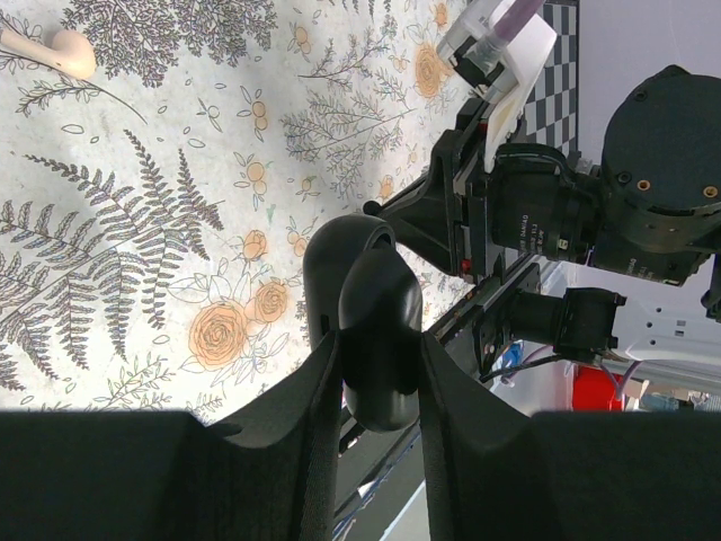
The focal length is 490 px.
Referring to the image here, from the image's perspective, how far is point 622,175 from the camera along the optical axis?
181 mm

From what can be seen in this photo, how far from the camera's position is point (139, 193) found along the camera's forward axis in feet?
0.800

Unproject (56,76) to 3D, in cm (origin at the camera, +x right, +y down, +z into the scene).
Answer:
(-12.7, -8.2, 21.1)

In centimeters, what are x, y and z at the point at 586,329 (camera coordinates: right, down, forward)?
(25.4, 6.7, 52.7)

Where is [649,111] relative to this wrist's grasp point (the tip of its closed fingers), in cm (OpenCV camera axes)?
(10.5, -8.2, 3.1)

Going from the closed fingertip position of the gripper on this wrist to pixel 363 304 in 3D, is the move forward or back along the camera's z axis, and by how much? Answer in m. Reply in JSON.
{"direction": "back", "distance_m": 0.024}

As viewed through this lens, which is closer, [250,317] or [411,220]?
[250,317]

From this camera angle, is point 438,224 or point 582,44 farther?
point 582,44

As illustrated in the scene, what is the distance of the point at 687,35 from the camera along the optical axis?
62.7 centimetres

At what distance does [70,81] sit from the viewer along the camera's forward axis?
8.48 inches

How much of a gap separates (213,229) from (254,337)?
0.074 metres

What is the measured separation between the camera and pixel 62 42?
204 millimetres

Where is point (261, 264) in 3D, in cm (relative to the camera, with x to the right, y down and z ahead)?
(-6.1, -0.4, 30.8)

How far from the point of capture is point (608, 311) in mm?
513

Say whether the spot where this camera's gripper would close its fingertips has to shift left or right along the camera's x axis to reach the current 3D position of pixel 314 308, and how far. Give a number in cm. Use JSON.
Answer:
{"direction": "left", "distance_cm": 2.1}

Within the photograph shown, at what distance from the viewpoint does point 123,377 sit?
9.77 inches

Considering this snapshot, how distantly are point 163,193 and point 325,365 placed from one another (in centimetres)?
18.0

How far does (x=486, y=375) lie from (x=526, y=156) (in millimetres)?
366

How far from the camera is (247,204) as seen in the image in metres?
0.294

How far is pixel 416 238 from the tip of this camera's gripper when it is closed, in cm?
19.4

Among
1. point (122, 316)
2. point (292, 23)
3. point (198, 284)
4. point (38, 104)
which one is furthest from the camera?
point (292, 23)

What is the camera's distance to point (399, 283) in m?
0.125

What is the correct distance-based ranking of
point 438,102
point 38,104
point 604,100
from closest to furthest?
point 38,104
point 438,102
point 604,100

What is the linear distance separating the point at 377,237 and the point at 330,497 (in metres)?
0.070

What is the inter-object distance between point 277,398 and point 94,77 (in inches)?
7.81

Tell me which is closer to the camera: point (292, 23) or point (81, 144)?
point (81, 144)

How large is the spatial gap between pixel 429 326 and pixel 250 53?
0.985ft
